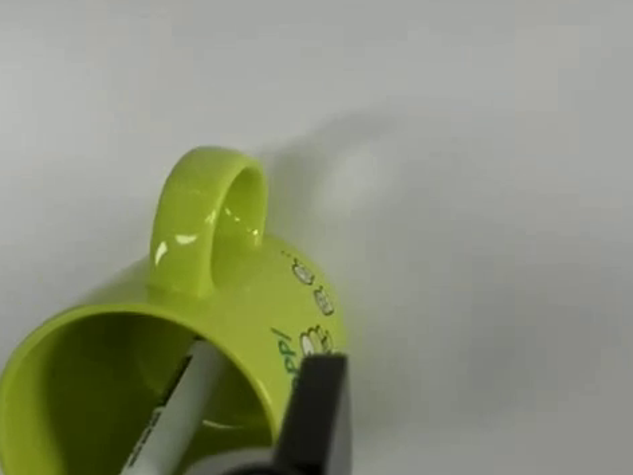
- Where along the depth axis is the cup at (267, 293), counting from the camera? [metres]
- 0.310 metres
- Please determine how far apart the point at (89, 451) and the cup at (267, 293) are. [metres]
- 0.079 metres
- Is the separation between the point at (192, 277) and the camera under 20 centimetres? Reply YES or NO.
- NO
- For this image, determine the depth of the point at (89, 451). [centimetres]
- 32.6 centimetres
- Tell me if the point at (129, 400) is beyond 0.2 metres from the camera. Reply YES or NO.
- YES
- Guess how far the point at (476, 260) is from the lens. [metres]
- 0.346 metres
